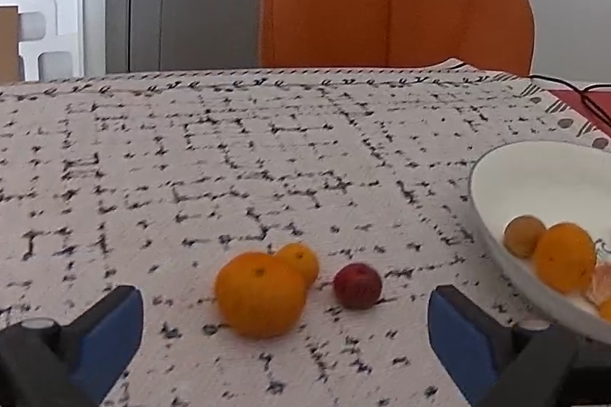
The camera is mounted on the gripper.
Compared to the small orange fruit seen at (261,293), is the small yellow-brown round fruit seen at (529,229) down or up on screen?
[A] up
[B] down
[A] up
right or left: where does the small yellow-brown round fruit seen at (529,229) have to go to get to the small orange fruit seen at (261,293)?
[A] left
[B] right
[A] left
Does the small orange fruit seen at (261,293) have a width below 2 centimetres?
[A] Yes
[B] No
[B] No
